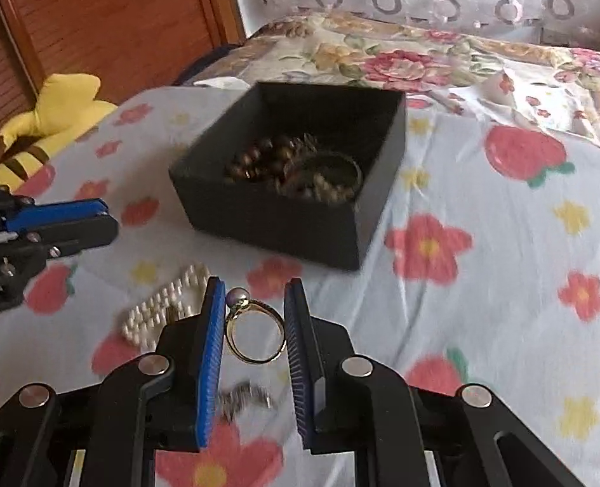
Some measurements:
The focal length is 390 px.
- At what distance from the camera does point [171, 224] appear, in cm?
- 29.0 centimetres
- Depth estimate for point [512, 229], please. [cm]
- 23.4 centimetres
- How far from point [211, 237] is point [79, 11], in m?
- 0.896 metres
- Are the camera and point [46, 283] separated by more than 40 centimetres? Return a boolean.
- false
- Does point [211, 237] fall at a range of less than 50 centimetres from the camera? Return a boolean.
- true
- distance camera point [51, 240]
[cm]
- 16.4 centimetres
